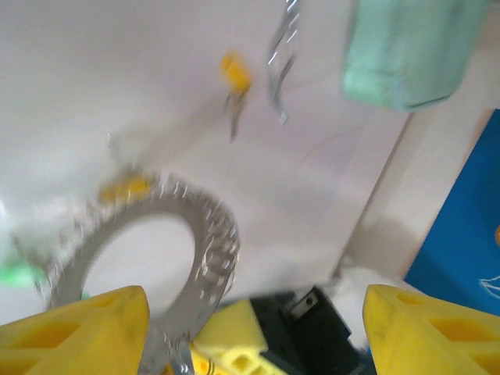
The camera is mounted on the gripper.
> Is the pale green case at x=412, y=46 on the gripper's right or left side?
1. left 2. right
2
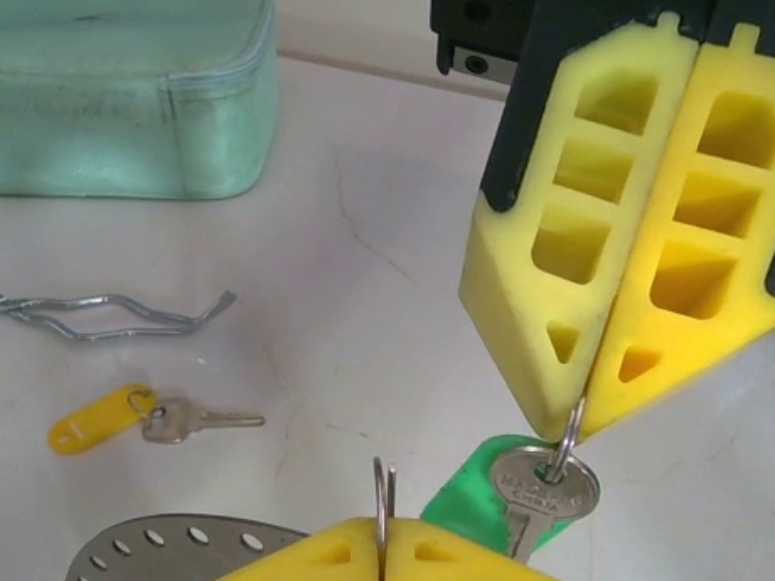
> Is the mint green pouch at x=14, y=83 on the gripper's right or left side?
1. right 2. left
2
